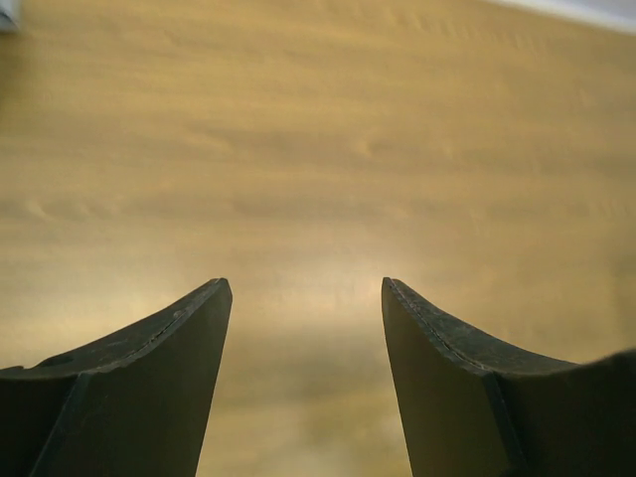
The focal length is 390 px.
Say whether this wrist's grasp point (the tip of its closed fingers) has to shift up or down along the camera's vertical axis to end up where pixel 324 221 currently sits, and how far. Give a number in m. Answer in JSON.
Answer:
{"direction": "up", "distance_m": 0.039}

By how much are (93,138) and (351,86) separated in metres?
0.26

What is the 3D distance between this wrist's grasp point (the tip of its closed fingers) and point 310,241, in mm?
222

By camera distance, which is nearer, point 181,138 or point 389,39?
point 181,138

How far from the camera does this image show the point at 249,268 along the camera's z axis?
1.141 ft

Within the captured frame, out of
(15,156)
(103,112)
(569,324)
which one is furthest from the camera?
(569,324)

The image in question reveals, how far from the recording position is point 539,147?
1.619 feet

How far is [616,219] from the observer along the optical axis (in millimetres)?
511

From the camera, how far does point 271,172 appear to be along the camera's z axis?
0.37 m

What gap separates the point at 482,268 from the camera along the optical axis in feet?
1.40

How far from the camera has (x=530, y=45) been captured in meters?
0.53

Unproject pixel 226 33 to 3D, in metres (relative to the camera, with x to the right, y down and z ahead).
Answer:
(-0.095, -0.212, 0.389)

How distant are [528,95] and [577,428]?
568mm

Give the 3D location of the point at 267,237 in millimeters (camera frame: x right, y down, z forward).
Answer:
(-49, -7, 359)

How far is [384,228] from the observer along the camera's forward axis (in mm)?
398

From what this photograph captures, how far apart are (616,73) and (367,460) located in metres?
0.65

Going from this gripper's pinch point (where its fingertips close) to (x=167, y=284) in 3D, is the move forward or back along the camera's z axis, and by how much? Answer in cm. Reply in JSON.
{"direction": "forward", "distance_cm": 17.4}

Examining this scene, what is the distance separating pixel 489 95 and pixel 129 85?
0.41 metres

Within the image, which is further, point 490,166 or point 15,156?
point 490,166

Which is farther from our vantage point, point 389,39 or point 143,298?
point 389,39

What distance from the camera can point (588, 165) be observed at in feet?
1.69

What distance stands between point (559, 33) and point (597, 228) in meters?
0.29

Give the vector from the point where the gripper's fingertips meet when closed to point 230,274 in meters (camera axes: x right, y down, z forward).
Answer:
(-0.074, 0.011, 0.192)

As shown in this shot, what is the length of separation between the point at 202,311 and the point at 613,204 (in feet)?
1.94

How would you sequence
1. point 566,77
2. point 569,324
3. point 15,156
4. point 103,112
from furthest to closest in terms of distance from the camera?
point 566,77, point 569,324, point 103,112, point 15,156

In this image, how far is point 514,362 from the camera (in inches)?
2.73

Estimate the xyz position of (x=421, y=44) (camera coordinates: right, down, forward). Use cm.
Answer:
(12.3, -24.2, 46.8)
